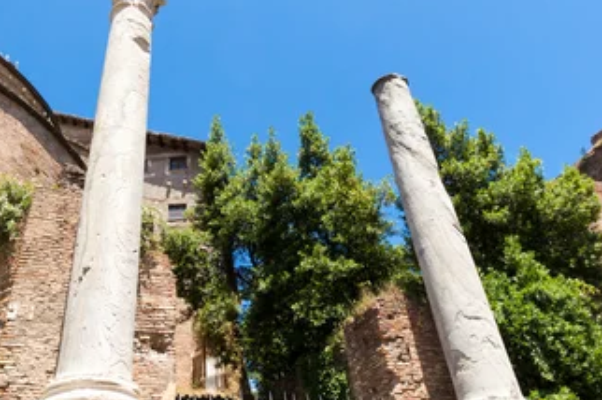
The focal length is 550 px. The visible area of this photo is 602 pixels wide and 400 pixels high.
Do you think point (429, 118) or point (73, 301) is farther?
point (429, 118)

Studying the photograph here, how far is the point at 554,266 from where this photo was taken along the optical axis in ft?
36.9

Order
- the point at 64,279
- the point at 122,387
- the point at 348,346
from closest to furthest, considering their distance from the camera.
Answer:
the point at 122,387
the point at 64,279
the point at 348,346

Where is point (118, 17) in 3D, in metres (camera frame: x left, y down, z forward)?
(2.17, -2.16, 6.37)

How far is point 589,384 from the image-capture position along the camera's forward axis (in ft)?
26.3

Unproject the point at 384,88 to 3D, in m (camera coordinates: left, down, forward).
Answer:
(-1.20, -1.65, 8.44)

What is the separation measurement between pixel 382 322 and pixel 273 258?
15.4ft

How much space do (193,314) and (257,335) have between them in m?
2.21

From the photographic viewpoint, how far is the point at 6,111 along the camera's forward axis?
1391 cm

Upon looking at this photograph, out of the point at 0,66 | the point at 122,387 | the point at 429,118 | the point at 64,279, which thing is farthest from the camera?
the point at 0,66

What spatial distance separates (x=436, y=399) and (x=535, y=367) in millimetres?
1494

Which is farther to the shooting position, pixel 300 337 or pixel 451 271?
pixel 300 337

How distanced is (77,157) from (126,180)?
41.5 ft

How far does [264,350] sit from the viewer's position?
37.6ft

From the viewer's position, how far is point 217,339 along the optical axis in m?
12.6

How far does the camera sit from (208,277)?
13.4 meters

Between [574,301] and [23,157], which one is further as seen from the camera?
[23,157]

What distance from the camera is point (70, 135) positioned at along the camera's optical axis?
23.7 metres

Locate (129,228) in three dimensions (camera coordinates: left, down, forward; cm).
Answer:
(159, 27, 495)

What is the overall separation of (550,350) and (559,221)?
4.01 metres

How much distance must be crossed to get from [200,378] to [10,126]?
8.35 metres

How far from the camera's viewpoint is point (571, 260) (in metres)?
11.3

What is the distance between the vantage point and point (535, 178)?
38.5 feet
